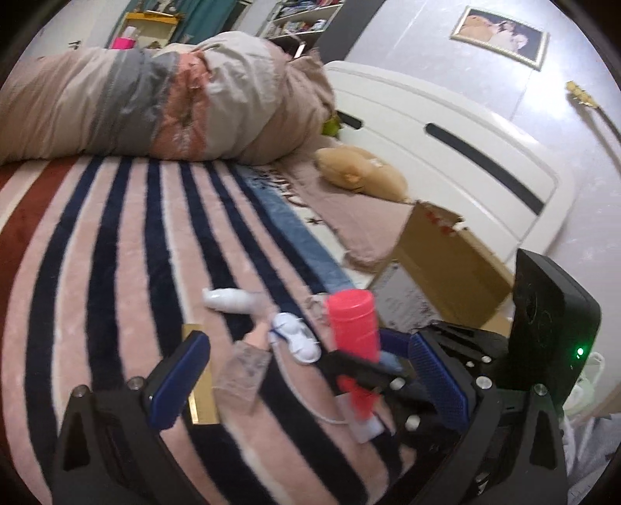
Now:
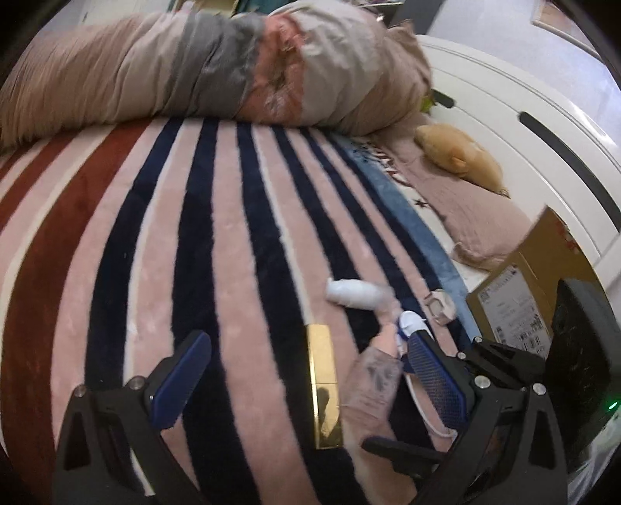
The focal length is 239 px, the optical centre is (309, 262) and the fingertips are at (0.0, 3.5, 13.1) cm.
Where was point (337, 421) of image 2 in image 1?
[211, 401]
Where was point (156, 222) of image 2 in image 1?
[76, 250]
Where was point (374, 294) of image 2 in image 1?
[246, 299]
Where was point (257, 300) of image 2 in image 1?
[148, 309]
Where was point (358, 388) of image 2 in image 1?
[230, 376]
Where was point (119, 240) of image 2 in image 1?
[49, 265]
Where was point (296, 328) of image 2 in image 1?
[176, 330]
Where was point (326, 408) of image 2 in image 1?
[199, 390]
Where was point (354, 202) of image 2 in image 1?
[243, 225]
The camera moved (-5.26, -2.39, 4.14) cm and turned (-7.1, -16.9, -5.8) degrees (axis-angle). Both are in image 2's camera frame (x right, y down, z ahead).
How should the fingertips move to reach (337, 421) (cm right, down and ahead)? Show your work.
In image 1: (211, 401)
Lens distortion: large, but it mostly cancels out here
With the camera's turn undone = (211, 401) rotated by (7.1, 16.9, 5.8) degrees = (279, 350)
Parallax in y = 350 - 421 = -71 px
Pixels from centre = 350 - 262 = 88 px
Depth = (focal length · move down - pixels from centre · move ahead) / parallax = (239 · (-2.39) - 88 · 4.14) / (-71) = (-571.21 - 364.32) / (-71) = -935.53 / (-71) = 13.2 cm
Right of the camera ≈ 1.8 cm
Down from the camera ≈ 10.5 cm
Offset = (right, down, depth) - fingertips = (1.8, 10.5, 13.2) - (0.0, 3.5, 13.1) = (1.8, 7.0, 0.1) cm
If I closed now, would that point be between the fingertips? no
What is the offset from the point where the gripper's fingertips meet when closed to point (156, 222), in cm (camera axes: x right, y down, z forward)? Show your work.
In image 1: (76, 250)
Lens distortion: too large to triangulate
Depth ≈ 19.0 cm
Right of the camera ≈ -14.5 cm
Down from the camera ≈ -3.8 cm
Offset = (right, down, depth) - fingertips = (-14.5, -3.8, 19.0) - (0.0, 3.5, 13.1) = (-14.5, -7.3, 5.9) cm
If I closed now, would that point be between the fingertips? no
